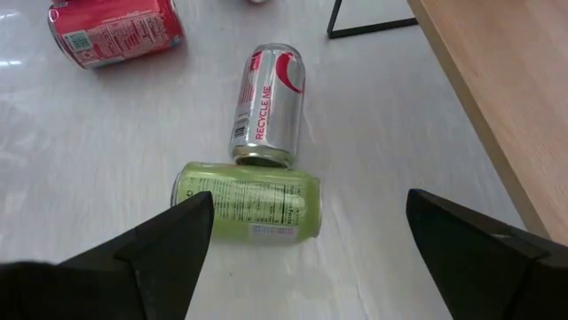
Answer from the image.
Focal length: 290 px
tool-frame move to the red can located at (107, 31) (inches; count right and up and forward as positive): -7.3, 3.0, 8.5
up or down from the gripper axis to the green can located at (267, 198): down
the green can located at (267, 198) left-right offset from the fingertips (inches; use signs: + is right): -0.9
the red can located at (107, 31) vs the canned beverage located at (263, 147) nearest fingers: canned beverage
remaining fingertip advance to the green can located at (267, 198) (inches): 4.2
